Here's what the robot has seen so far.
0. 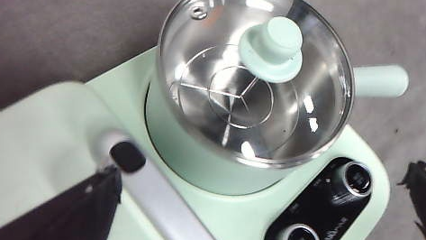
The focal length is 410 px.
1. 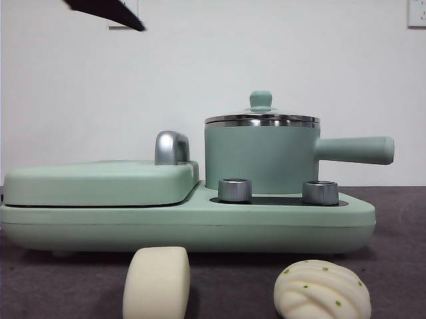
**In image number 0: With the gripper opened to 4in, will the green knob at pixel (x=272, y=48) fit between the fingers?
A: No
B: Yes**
B

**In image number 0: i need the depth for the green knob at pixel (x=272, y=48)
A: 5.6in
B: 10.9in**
B

